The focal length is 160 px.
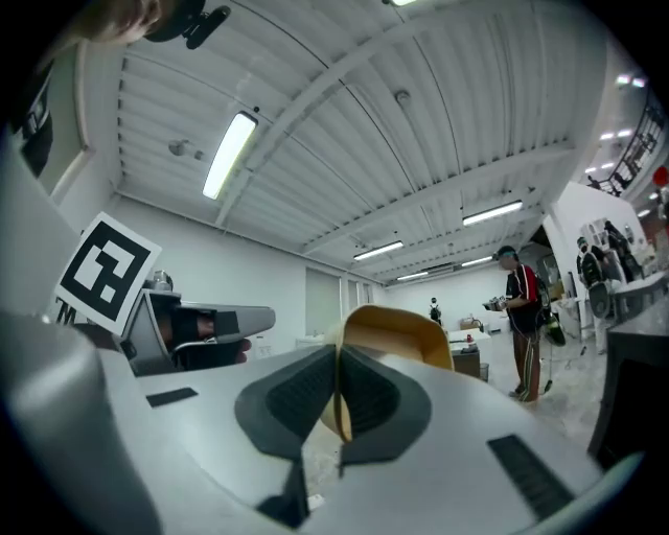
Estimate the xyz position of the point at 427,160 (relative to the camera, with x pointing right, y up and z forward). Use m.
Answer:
(1.124, 1.359, 1.607)

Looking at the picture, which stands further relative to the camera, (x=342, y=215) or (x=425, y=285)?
(x=425, y=285)

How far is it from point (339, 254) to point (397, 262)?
2.05 meters

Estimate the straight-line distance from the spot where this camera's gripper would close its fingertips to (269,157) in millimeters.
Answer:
2043

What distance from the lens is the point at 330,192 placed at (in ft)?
7.11

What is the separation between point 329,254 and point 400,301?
3.57 m

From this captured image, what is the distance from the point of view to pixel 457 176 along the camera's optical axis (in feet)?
5.68

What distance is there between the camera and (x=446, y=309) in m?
4.74

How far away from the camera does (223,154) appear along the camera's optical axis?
1050 millimetres

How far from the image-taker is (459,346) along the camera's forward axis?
1.27 m

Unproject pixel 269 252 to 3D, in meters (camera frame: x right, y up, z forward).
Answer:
(-1.488, 0.342, 3.262)

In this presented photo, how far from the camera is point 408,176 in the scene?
186.5cm

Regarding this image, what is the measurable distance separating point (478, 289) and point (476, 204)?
3414mm

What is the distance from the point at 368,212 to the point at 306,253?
168.3 cm

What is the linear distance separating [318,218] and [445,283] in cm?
489.4

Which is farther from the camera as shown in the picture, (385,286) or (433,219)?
(385,286)

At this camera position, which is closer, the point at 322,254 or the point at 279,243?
the point at 279,243

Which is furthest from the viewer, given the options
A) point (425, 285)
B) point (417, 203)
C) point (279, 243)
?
point (425, 285)

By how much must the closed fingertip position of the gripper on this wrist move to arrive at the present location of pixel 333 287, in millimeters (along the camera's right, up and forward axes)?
(-106, -552, 4672)

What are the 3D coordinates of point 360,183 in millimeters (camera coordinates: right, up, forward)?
(309, 1171, 2015)

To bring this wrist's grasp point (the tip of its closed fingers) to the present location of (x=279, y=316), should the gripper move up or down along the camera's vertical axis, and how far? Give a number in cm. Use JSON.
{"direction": "down", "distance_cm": 94.8}

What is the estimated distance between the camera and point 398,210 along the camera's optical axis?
227.3cm

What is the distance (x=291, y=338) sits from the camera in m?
3.16

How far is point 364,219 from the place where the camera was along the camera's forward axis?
8.778 ft

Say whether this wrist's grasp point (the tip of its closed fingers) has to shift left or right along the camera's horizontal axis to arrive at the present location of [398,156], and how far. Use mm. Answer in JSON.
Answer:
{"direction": "right", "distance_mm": 737}

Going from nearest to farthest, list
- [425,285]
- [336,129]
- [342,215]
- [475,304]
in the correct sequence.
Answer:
1. [336,129]
2. [342,215]
3. [475,304]
4. [425,285]

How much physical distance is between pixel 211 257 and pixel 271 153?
2.07 m
